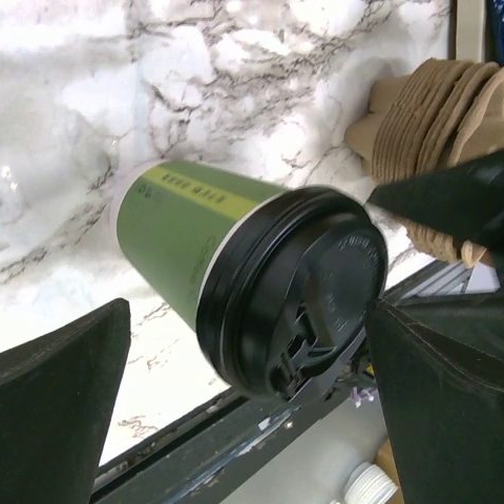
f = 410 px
- How far left or right of the fingertips is the black lid at (294, 280)?
- 0.016 meters right
- Find the distance between the black lid at (294, 280) and the camera.
- 0.134 meters
